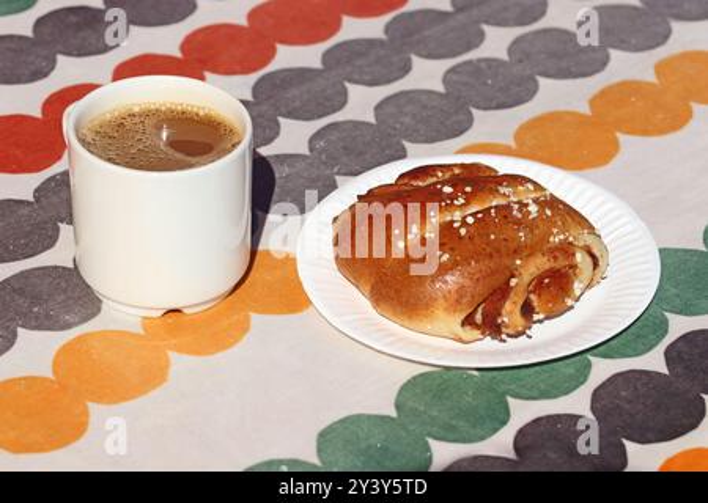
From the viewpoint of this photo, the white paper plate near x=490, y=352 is 89.6 centimetres away.
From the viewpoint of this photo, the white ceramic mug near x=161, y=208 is 88.7 centimetres away.
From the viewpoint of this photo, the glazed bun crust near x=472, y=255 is 90.1 centimetres away.
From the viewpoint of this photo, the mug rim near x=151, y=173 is 87.9 centimetres away.
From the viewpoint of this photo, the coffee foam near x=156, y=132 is 92.7 centimetres away.
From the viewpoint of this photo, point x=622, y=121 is 107.1 centimetres away.
